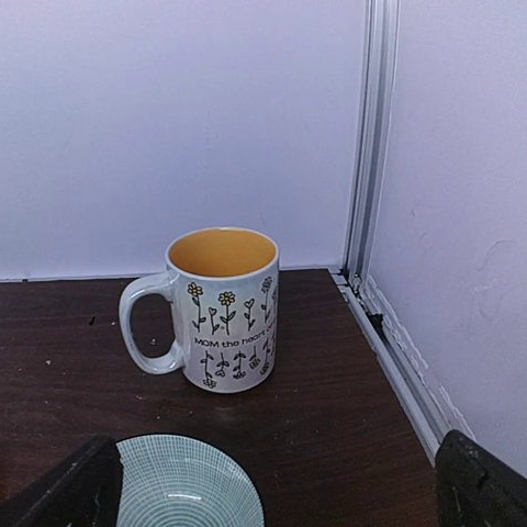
the mug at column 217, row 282 depth from viewpoint: 245 millimetres
the mug L-R distance from jaws: Left 38 millimetres
